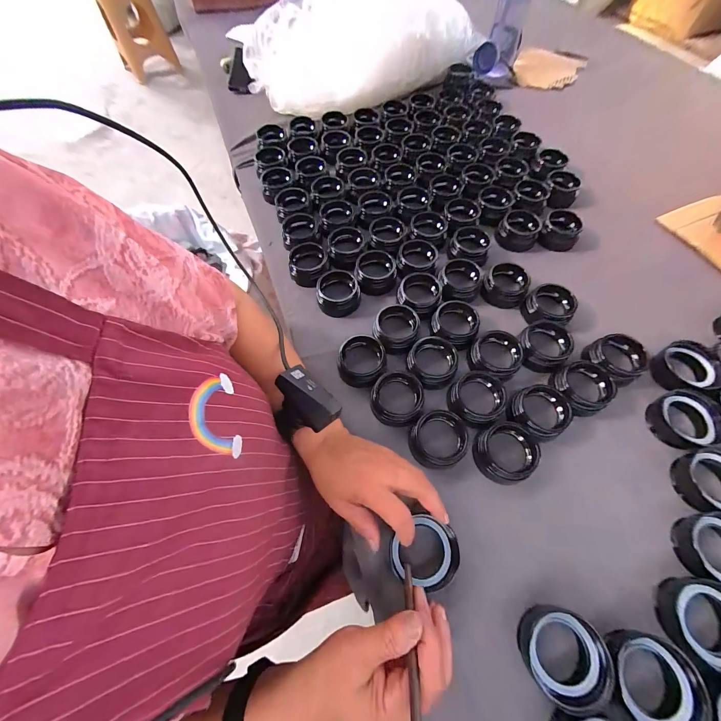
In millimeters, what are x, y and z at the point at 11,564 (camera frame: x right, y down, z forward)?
(-148, 86, 130)

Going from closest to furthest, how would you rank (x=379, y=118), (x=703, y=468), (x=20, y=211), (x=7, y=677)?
1. (x=7, y=677)
2. (x=20, y=211)
3. (x=703, y=468)
4. (x=379, y=118)

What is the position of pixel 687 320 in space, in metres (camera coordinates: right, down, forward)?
(0.483, -0.059, 0.453)

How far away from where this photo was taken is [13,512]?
139 mm

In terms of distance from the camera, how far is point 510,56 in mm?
797

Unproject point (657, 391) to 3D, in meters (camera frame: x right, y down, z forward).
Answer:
(0.388, 0.041, 0.402)

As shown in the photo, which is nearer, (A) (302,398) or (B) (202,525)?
(B) (202,525)

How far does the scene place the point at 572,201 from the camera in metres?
0.553

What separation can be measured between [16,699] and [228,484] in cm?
11.8

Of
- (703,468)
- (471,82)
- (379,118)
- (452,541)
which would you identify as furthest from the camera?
(471,82)

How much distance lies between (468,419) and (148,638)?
0.340 metres

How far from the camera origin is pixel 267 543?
0.265 meters

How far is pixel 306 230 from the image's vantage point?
0.540 m

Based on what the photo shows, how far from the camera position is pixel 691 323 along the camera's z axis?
45.1 cm

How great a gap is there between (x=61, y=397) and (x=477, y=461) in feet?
1.232

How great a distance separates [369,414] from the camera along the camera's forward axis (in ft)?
1.340

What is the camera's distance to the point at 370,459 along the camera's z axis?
0.309 metres

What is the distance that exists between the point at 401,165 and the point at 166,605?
700 mm

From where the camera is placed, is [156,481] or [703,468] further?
[703,468]

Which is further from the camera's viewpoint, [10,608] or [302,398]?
[302,398]

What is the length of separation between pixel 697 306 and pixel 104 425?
0.720 meters

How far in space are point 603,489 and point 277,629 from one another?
1.386 feet

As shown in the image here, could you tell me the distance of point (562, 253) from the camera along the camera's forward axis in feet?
1.681
